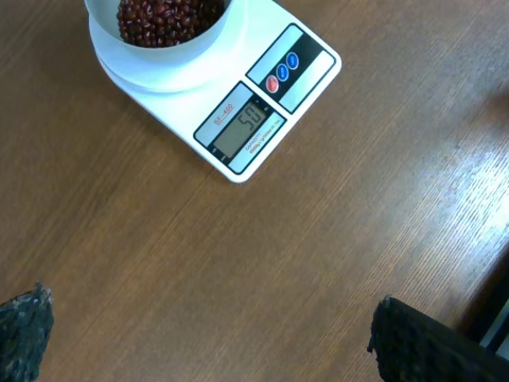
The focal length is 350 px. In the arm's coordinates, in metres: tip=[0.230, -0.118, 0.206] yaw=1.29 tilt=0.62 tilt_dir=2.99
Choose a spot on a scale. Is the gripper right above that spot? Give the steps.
Scale: pixel (230, 97)
Spot straight below the gripper: (237, 268)
Offset right in the image: about -0.005 m
Offset up in the image: about 0.152 m
Image right, in the arm's axes = (cos(yaw), sin(yaw)) = (cos(1.29), sin(1.29)) = (0.277, 0.961)
Image up, in the arm's axes = (-sin(yaw), cos(yaw)) = (-0.961, 0.277)
Move = offset right * image right + offset up * image up = -0.005 * (0.277, 0.961) + 0.152 * (-0.961, 0.277) = (-0.147, 0.037) m
Target = tip + move = (0.230, -0.118) + (-0.147, 0.037) = (0.083, -0.081) m
Distance to move = sqrt((-0.147)^2 + 0.037^2) = 0.152 m
Lined up (within 0.02 m)? 0.152 >= 0.02, so no
